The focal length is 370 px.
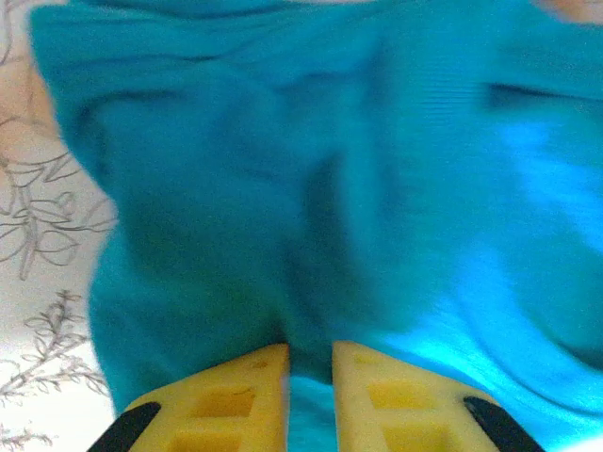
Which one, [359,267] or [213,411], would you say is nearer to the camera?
[213,411]

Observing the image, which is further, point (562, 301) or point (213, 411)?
point (562, 301)

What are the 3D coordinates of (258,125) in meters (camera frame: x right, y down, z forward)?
(-0.011, -0.025, 0.090)

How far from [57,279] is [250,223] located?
55mm

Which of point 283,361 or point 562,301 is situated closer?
point 283,361

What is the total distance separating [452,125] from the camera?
9.1 cm

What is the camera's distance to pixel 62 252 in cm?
9.7

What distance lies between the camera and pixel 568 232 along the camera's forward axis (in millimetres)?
99

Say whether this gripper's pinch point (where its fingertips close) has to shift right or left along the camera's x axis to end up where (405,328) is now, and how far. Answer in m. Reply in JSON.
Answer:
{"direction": "right", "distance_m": 0.025}

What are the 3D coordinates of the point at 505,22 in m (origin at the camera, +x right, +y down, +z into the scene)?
(0.051, -0.052, 0.093)

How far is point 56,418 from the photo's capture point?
10.7 cm

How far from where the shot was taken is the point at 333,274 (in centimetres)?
9.5

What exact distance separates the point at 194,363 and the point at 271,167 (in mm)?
54

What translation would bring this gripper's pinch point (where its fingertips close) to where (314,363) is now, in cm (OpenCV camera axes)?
(0.1, 0.2, 0.2)

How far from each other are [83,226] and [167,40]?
5.2 centimetres

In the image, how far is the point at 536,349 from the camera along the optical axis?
0.10 metres

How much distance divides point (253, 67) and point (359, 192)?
0.04 metres

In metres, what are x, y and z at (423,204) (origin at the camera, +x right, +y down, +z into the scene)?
(0.030, -0.006, 0.093)

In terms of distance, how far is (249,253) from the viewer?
3.67 inches

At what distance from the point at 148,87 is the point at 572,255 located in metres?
0.12

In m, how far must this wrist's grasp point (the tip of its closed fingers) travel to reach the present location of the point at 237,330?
0.02

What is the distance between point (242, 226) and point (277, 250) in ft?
0.04

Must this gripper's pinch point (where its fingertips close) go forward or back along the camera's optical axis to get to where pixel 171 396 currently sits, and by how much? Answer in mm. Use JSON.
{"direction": "back", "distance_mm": 28}

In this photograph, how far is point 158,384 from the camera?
0.10 metres

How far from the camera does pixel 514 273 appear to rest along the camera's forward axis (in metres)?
0.10
